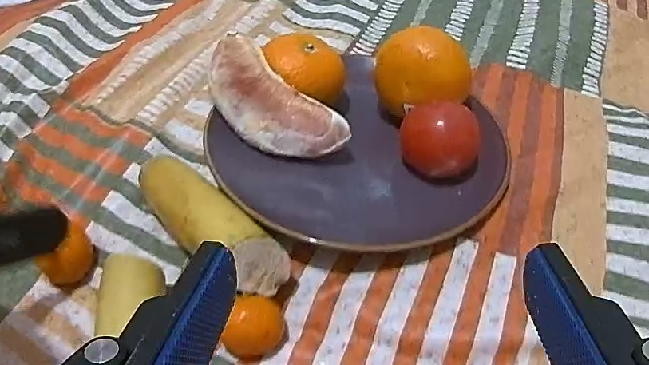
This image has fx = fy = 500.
Direction check: does moving the pomelo wedge to the red tomato seen at <438, 137> mean going left or right in the image? Answer in JSON.
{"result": "right"}
To head to the dark round plate seen at <359, 200>, should the pomelo wedge move down or up in the image? Answer in JSON.
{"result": "down"}
Quick one: the red tomato seen at <438, 137> wider than 1 inch? Answer in JSON.
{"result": true}
The pomelo wedge narrower than 1 inch? Answer in JSON.
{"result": false}
